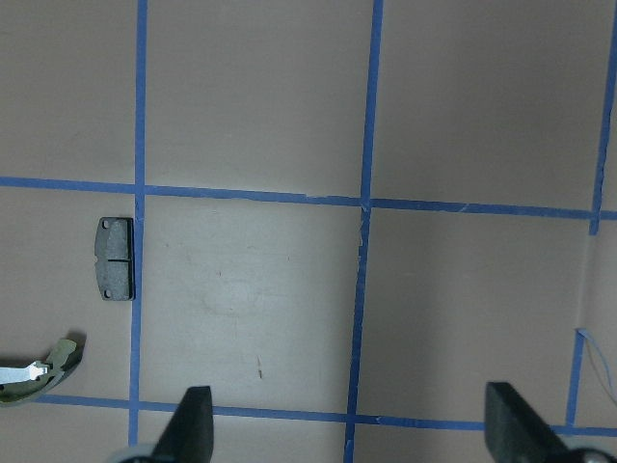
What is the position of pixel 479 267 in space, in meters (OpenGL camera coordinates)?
(0.180, -0.037, -0.477)

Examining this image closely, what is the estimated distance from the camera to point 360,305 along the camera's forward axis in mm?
483

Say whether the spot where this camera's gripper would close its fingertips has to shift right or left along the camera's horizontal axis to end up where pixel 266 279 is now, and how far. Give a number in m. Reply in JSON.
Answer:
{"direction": "left", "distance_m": 0.060}

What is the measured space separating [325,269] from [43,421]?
359mm

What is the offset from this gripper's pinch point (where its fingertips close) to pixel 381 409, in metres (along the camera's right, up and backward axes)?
(0.065, -0.137, -0.333)

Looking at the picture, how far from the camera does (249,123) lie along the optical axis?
1.528ft

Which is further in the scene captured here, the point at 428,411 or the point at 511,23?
the point at 428,411

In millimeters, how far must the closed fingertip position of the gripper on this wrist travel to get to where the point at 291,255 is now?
322

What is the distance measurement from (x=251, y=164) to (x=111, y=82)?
0.17 metres

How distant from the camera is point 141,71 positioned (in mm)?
462

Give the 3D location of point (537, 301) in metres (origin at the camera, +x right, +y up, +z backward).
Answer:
(0.243, -0.073, -0.480)

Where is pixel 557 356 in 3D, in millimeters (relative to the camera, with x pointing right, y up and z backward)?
(268, -134, -485)

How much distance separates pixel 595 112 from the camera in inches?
18.10

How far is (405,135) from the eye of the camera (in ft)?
1.52

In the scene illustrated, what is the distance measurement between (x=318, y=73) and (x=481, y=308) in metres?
0.30

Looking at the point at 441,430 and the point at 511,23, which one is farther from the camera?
the point at 441,430

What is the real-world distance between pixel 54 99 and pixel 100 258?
6.76 inches

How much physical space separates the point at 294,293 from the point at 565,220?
0.974 feet

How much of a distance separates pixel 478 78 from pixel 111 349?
0.49 metres

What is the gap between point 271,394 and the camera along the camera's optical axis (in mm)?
493

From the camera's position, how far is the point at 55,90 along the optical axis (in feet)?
1.52

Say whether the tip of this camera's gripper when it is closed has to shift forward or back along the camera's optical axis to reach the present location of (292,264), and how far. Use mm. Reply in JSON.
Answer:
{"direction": "forward", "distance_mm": 319}

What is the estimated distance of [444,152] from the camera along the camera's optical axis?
466 millimetres

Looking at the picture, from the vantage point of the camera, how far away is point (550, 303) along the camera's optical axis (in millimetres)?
480
